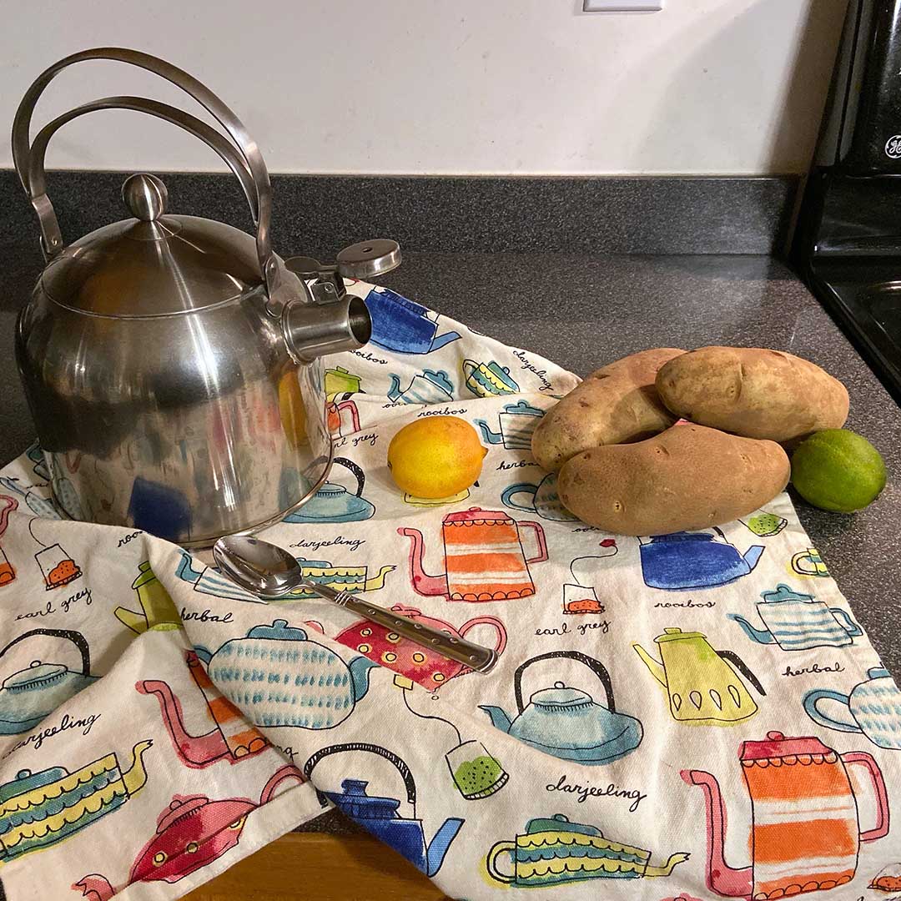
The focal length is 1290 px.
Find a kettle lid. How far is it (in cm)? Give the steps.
Position in the image: (153, 261)
Opposite edges: (42, 274), (255, 252)
Size in pixels = √((255 - 42)² + (274 - 252)²) = 214 px
Real size ≈ 10.8 cm
Distance from the camera = focal length · real size / size in pixels = 1290 · 10.8 / 214 = 65.1 cm
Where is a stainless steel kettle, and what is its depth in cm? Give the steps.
Position in the image: (182, 344)
Opposite edges: (124, 52), (214, 538)
Size in pixels = √((214 - 124)² + (538 - 52)²) = 494 px
Real size ≈ 25.1 cm
Distance from the camera = focal length · real size / size in pixels = 1290 · 25.1 / 494 = 65.5 cm
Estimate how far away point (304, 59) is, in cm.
92.4
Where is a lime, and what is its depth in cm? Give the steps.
Position in the image: (838, 470)
Opposite edges: (791, 460), (885, 482)
Size in pixels = √((885 - 791)² + (482 - 460)²) = 97 px
Real size ≈ 5.2 cm
Distance from the camera = focal length · real size / size in pixels = 1290 · 5.2 / 97 = 69.2 cm
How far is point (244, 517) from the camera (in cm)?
68.6
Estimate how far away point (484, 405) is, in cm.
79.4
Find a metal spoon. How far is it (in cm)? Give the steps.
Position in the image: (289, 576)
Opposite edges: (215, 546), (494, 662)
Size in pixels = √((494 - 215)² + (662 - 546)²) = 302 px
Real size ≈ 15.3 cm
Distance from the camera = focal length · real size / size in pixels = 1290 · 15.3 / 302 = 65.4 cm
